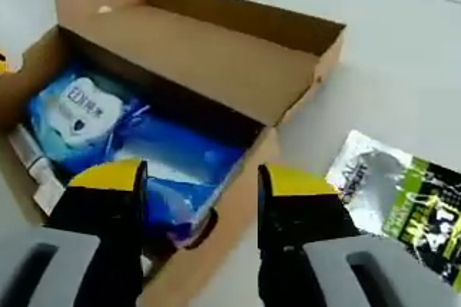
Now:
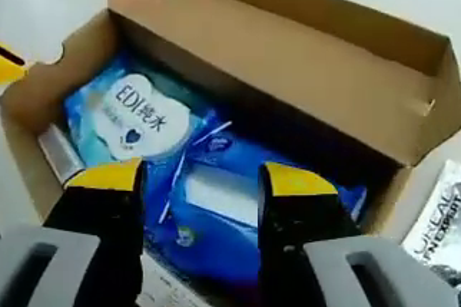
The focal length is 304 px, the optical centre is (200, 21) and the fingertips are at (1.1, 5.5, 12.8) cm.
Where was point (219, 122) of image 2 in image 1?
[140, 107]
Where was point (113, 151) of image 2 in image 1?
[66, 139]
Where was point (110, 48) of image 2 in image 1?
[62, 57]
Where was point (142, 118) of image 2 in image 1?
[86, 110]
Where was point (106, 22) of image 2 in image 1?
[57, 36]
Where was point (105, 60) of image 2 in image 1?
[59, 68]
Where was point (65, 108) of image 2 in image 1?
[28, 109]
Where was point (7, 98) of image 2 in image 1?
out of view
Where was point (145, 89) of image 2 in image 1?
[89, 88]
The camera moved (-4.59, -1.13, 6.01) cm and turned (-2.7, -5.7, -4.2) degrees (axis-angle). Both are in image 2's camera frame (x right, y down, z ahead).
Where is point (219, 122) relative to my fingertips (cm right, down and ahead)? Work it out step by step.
Match in image 1: (140, 107)
Lens distortion: too large to triangulate
Estimated depth: about 21.0 cm
Right of the camera: about 1.4 cm
Down from the camera: about 7.3 cm
Offset = (right, down, depth) - fingertips = (1.4, 7.3, 21.0) - (1.1, 5.5, 12.8) = (0.3, 1.8, 8.2) cm
If I closed now, would that point be between the fingertips? no
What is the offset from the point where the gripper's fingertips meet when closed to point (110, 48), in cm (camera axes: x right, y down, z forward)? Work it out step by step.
Match in image 1: (62, 57)
Lens distortion: too large to triangulate
Estimated depth: about 30.9 cm
Right of the camera: about -9.5 cm
Down from the camera: about 2.8 cm
Offset = (right, down, depth) - fingertips = (-9.5, 2.8, 30.9) - (1.1, 5.5, 12.8) = (-10.6, -2.7, 18.1) cm
If I closed now, would that point be between the fingertips? no
